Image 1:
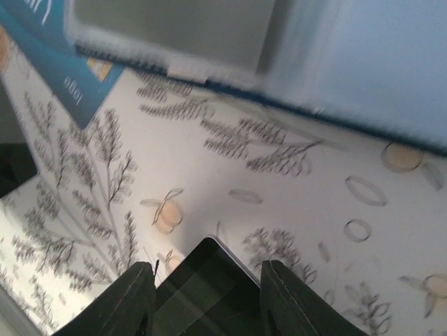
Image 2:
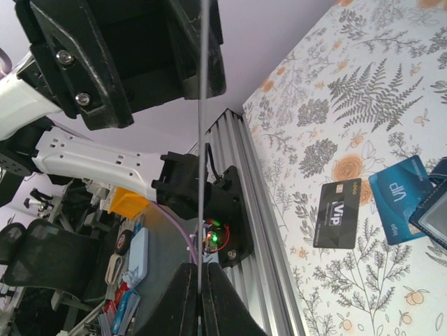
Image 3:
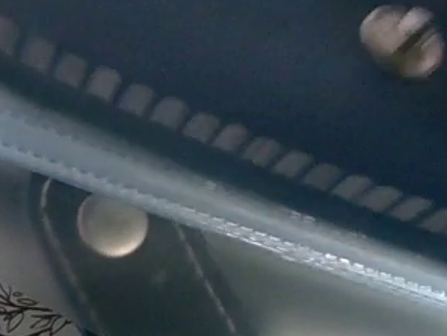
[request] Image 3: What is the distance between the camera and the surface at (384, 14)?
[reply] roughly 0.076 metres
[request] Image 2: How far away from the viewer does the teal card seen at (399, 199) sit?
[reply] roughly 0.319 metres
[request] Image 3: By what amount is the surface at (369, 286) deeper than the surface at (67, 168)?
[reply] roughly 0.023 metres
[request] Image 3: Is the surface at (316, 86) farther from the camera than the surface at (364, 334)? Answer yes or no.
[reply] no
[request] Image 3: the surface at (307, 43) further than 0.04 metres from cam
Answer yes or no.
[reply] yes
